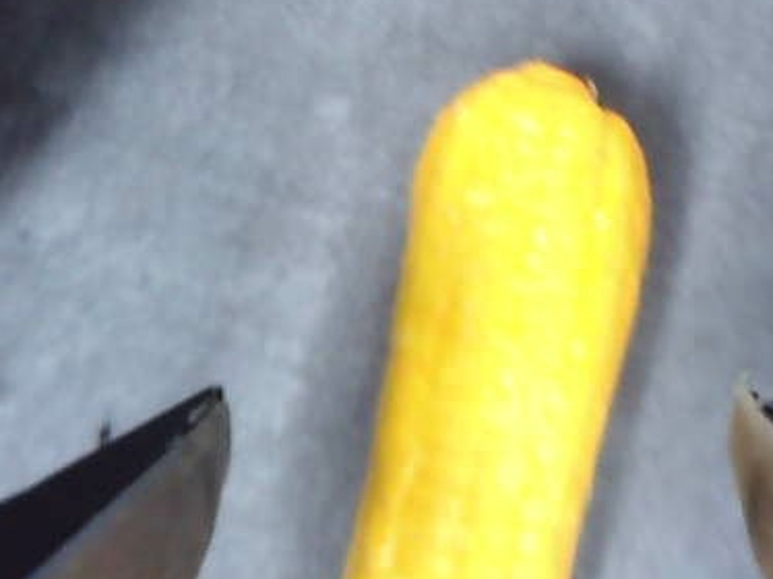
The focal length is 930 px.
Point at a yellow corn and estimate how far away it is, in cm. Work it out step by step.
Location: (528, 245)
Edges: (382, 388), (602, 429)
Size in pixels = √((602 - 382)² + (429 - 388)²) = 224 px
Physical size ≈ 3.6 cm
Depth = focal length · physical size / size in pixels = 930 · 3.6 / 224 = 14.9 cm
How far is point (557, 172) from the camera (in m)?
0.148
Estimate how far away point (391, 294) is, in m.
0.181
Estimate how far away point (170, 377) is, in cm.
18.0
